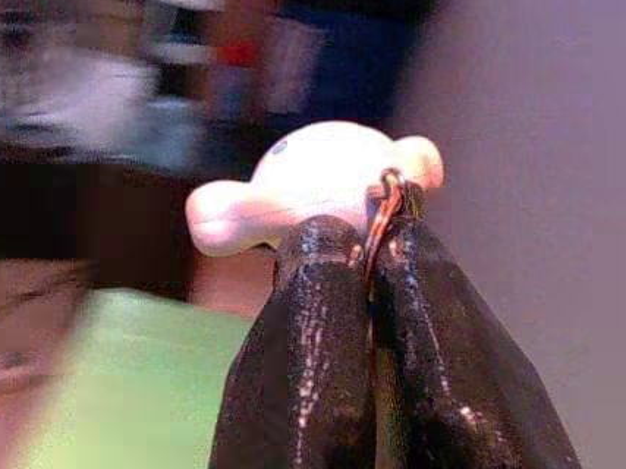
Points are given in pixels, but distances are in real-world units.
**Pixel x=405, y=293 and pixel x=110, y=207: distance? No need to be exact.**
92cm

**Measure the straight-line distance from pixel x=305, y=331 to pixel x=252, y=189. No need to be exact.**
5cm

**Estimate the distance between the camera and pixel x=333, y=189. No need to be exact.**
10cm

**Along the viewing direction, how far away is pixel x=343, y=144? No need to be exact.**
11cm

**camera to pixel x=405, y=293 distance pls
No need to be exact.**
7cm

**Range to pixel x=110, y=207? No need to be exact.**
93cm

